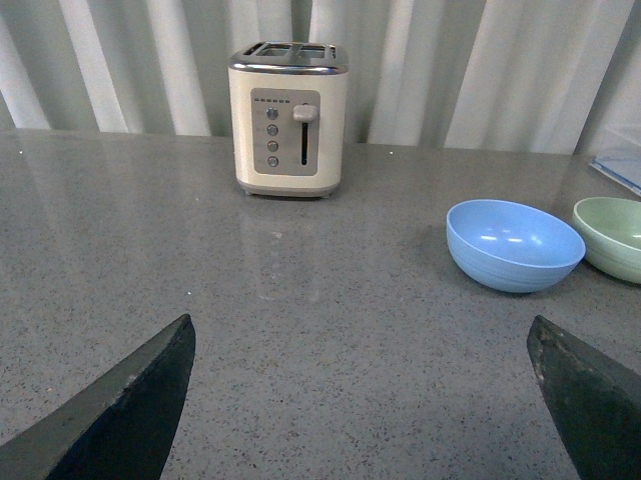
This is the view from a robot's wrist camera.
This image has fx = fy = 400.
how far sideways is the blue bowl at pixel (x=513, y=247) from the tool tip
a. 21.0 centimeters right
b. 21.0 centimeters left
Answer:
a. 21.0 centimeters right
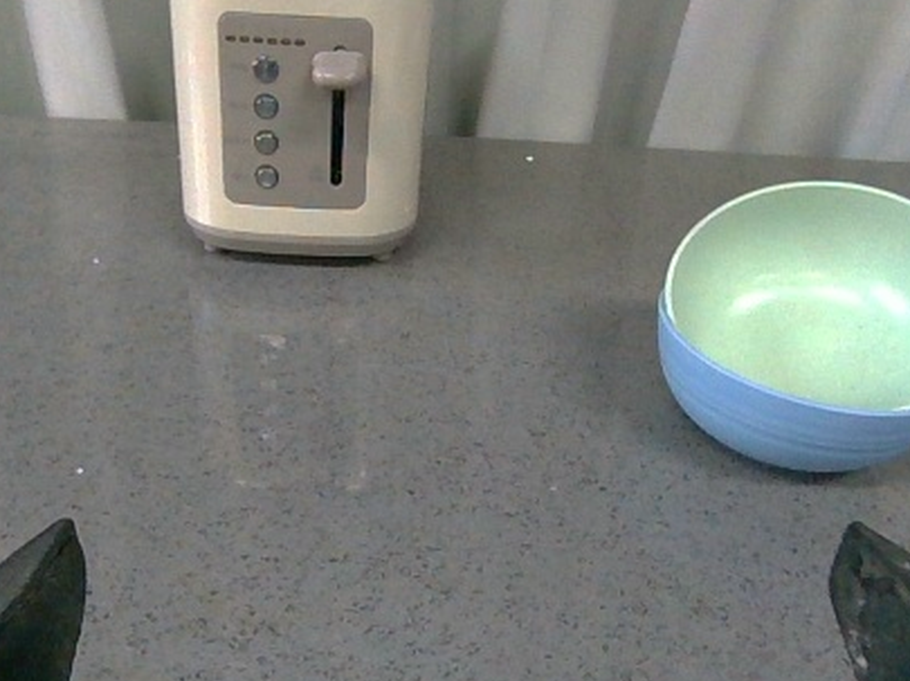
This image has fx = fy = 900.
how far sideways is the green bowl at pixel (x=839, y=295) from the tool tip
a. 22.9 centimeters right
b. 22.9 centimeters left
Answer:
a. 22.9 centimeters right
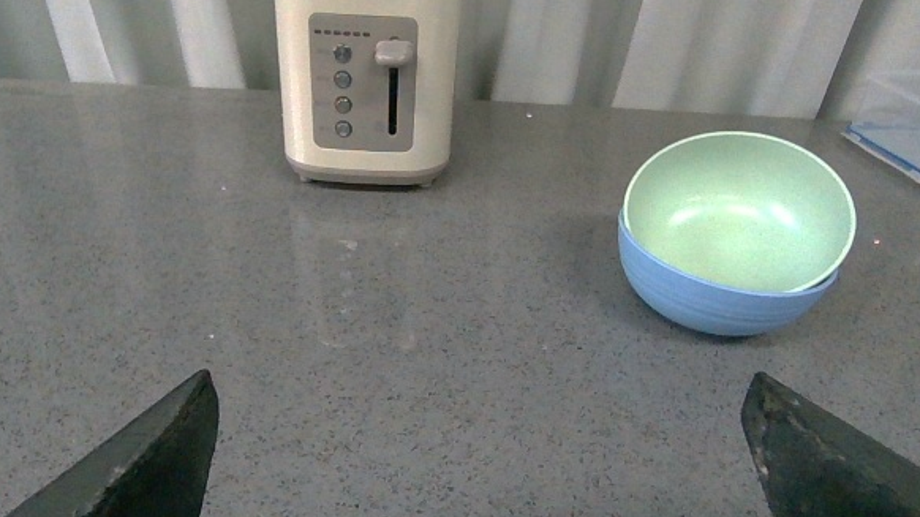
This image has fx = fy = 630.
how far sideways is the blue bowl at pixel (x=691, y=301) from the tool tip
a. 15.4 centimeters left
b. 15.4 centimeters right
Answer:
b. 15.4 centimeters right
